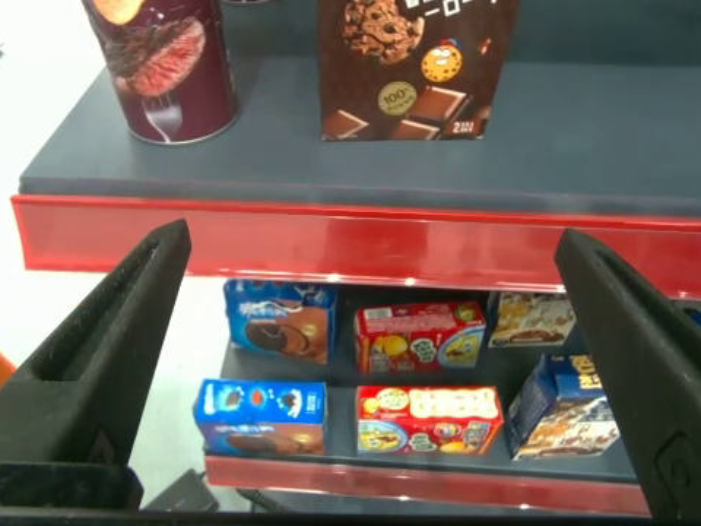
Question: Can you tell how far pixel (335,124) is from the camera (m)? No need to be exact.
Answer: Roughly 0.25 meters.

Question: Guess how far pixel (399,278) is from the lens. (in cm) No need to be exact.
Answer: Roughly 24 centimeters.

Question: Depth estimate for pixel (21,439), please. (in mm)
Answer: 65 millimeters or so.

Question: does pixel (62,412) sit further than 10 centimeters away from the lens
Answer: Nope

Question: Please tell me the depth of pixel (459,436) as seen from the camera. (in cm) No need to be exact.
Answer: About 49 centimeters from the camera.

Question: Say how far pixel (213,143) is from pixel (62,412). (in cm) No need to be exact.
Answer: Around 20 centimeters, point to point.

